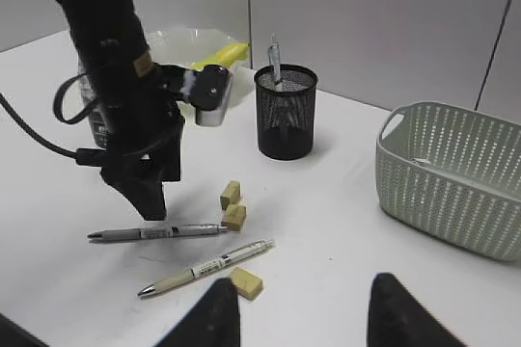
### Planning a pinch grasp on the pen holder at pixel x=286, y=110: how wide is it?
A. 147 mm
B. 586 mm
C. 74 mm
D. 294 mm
C.

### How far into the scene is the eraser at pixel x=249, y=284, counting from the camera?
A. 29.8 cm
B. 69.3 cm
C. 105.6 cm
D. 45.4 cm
D.

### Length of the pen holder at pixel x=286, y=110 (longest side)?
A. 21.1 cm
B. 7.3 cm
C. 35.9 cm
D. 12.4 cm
D.

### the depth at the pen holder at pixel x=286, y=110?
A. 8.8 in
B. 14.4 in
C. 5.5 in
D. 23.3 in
D.

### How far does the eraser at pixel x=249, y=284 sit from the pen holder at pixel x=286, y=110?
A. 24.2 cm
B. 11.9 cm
A.

